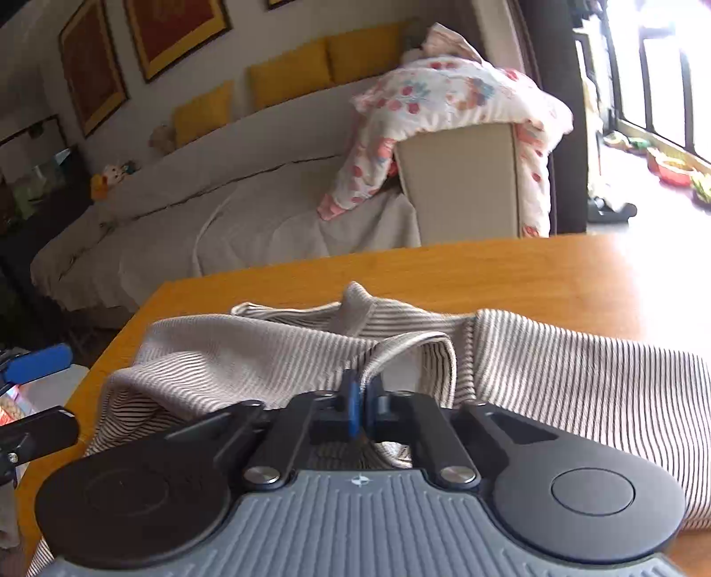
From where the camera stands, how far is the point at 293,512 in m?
0.047

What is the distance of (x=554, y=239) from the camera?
279 mm

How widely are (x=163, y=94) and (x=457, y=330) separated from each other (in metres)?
2.073

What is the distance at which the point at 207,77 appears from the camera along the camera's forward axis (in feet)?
4.260

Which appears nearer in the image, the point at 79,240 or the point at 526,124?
the point at 526,124

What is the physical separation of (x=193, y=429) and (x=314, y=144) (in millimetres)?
1370

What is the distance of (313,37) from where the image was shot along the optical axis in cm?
110.8

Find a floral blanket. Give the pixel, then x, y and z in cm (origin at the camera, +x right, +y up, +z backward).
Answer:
(445,93), at (14.9, 36.0, -48.3)

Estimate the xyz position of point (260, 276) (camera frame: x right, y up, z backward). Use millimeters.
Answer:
(-113, 27, -367)

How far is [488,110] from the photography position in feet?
1.544

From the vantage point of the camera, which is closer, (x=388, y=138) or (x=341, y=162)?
(x=388, y=138)

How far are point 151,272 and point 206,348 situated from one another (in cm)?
100.2

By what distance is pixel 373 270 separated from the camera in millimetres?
314

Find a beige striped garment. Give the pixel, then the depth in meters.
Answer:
[577,381], 0.151 meters

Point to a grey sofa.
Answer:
[222, 213]

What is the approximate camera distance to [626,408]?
13.2cm

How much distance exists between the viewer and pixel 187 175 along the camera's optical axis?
1.479m

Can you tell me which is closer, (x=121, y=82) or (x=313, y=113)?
(x=313, y=113)

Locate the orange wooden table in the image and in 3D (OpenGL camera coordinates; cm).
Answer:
(511, 275), at (12.6, 2.1, -25.5)

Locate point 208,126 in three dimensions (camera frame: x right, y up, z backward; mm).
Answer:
(-763, 881, -1383)

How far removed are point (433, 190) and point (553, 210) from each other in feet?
1.934
